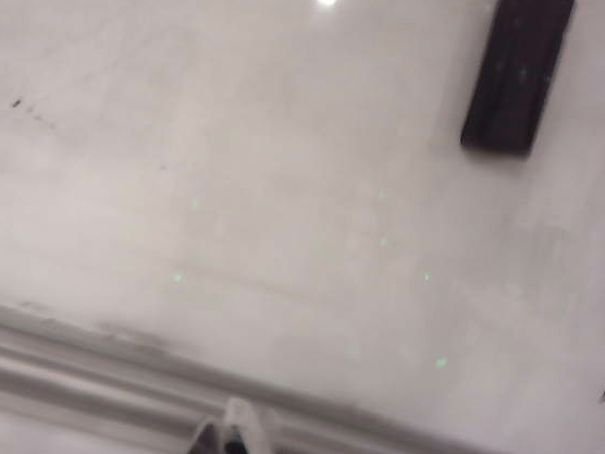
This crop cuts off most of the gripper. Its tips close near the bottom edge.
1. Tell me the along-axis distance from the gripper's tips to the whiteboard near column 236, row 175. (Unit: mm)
about 318 mm
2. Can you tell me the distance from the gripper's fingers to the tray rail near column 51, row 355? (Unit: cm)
about 37.0 cm
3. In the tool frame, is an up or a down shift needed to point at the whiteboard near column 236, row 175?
down
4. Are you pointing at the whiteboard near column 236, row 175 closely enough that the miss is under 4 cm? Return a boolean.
false
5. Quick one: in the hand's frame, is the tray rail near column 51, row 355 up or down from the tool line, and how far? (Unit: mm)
down: 207 mm
